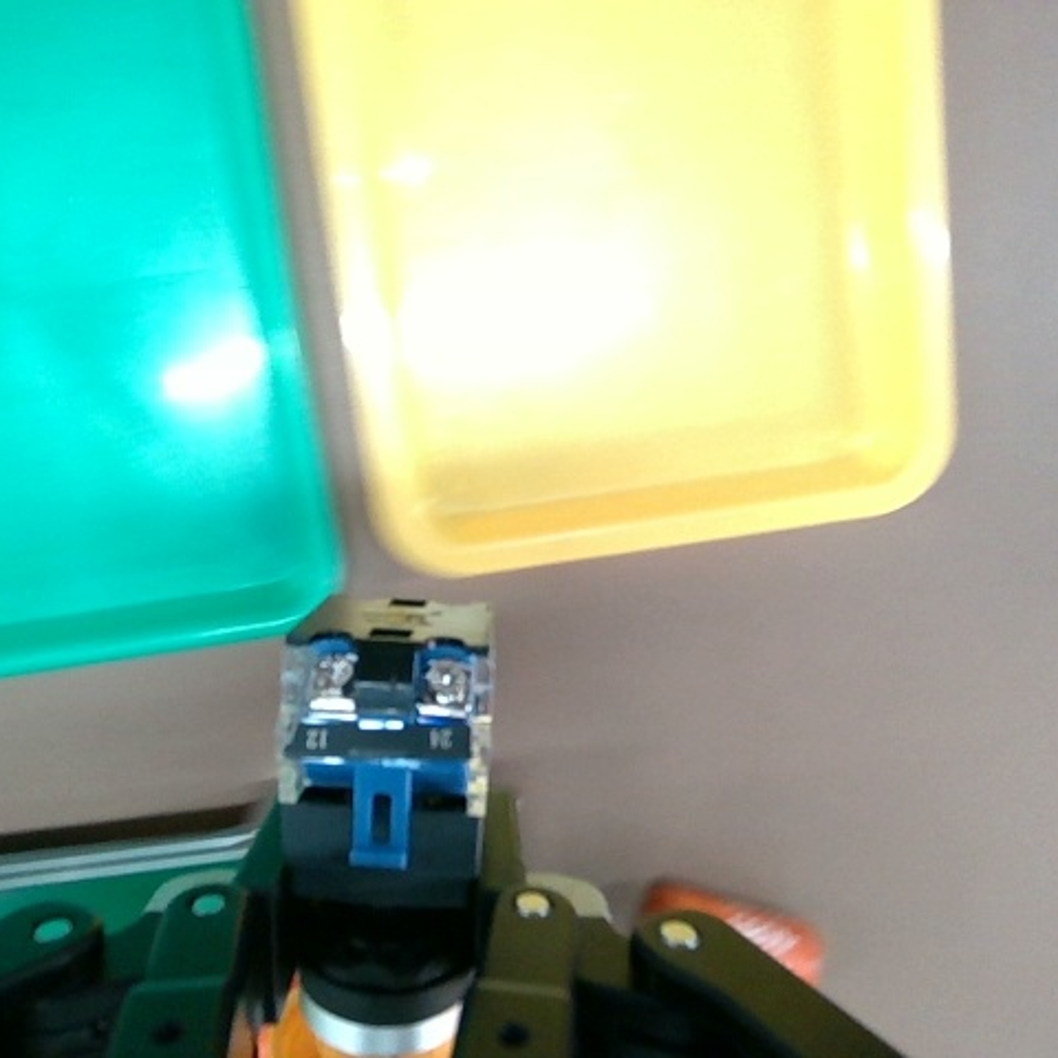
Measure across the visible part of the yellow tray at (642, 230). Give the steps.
True size ≈ 26.9 cm
Opposite edges: (339, 288), (947, 261)
Size in pixels = √((947 - 339)² + (288 - 261)²) = 609 px
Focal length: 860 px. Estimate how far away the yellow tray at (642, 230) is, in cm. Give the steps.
Distance from the camera = focal length × true size / size in pixels = 860 × 26.9 / 609 = 38.0 cm
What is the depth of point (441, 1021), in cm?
12.6
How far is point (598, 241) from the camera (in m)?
0.391
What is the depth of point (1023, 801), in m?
0.447
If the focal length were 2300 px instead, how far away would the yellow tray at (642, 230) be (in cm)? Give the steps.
Distance from the camera = focal length × true size / size in pixels = 2300 × 26.9 / 609 = 101.6 cm
